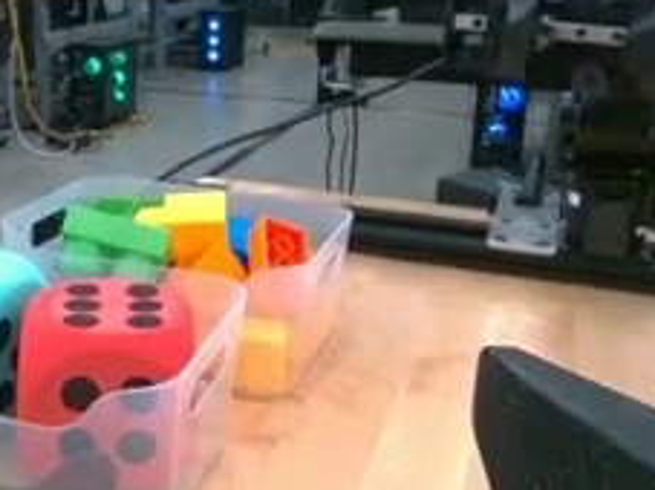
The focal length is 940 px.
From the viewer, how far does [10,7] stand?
13.487ft

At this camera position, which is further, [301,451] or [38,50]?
[38,50]

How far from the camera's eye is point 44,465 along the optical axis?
0.374m

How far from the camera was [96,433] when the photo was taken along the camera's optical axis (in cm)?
38.3

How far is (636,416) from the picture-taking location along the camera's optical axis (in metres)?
0.092

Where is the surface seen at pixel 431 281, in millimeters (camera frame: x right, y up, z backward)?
(73, -27, -731)

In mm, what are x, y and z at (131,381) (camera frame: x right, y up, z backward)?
(-87, -61, -406)

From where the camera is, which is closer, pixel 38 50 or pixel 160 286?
pixel 160 286

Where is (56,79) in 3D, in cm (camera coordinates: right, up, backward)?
(-131.8, 80.7, -437.5)

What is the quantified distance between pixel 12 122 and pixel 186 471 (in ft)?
12.931

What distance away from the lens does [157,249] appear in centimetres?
53.7

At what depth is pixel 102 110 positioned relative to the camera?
14.608 ft

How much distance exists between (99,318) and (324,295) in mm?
183

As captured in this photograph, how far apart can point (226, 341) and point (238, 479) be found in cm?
7.0

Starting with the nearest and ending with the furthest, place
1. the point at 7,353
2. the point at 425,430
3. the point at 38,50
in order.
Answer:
the point at 7,353 → the point at 425,430 → the point at 38,50

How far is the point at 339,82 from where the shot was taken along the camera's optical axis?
1.250 m

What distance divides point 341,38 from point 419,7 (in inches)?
4.07

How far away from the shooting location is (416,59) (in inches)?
45.99

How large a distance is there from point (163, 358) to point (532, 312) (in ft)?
1.144

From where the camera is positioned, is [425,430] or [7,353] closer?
[7,353]

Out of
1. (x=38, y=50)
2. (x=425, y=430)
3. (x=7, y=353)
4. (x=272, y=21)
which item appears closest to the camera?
(x=7, y=353)

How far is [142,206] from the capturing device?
59.7cm

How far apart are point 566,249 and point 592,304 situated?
0.073 m
